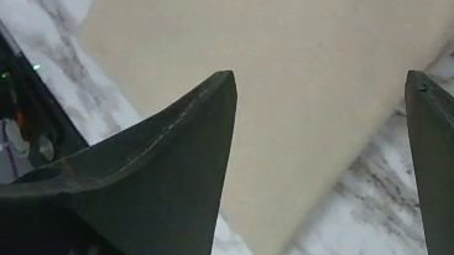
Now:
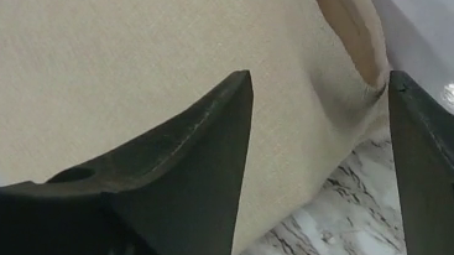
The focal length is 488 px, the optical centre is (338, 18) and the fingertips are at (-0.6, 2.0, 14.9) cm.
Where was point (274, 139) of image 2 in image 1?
[353, 69]
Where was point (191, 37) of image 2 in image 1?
out of view
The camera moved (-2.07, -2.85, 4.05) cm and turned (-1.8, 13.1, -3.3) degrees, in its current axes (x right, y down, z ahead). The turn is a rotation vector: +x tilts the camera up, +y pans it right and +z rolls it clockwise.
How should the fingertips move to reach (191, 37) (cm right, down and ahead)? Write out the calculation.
Match in image 1: out of view, so can't triangulate
Depth by eye ≈ 23.0 cm
Right of the camera = (x − centre x) × depth / focal length = (191 − 338) × 23.0 / 488 = -6.9 cm
Down from the camera = (y − centre y) × depth / focal length = (37 − 18) × 23.0 / 488 = 0.9 cm
From the fingertips = (right, down, depth) − fingertips = (-6.9, 0.9, 23.0) − (-0.6, 2.0, 14.9) = (-6.3, -1.1, 8.1) cm
Is that point where the fingertips would close? no
